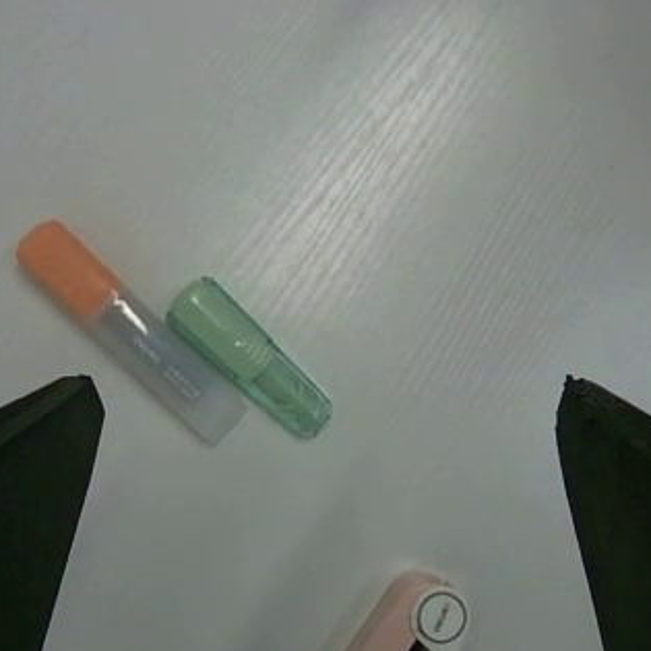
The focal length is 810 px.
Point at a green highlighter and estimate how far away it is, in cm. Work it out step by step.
Location: (205, 313)
Edges: (182, 292), (321, 431)
Span in pixels = √((321 - 182)² + (431 - 292)²) = 197 px
Real span ≈ 8.5 cm
Distance = focal length · real span / span in pixels = 810 · 8.5 / 197 = 34.9 cm
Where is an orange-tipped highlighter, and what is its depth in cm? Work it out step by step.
Location: (63, 265)
Edges: (29, 233), (230, 426)
Span in pixels = √((230 - 29)² + (426 - 233)²) = 279 px
Real span ≈ 11.8 cm
Distance = focal length · real span / span in pixels = 810 · 11.8 / 279 = 34.3 cm
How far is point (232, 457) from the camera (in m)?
0.35
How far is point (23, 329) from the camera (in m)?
0.35
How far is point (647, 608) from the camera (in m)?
0.10
